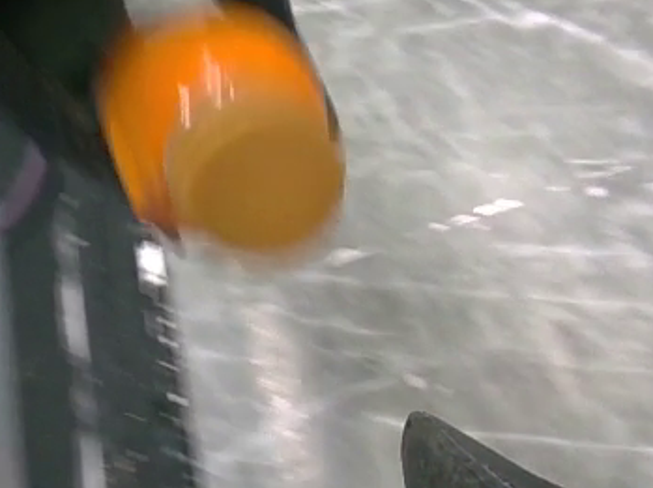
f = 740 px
Determine how far the end effector tips are from the orange bottle.
A) 6 cm B) 8 cm
B
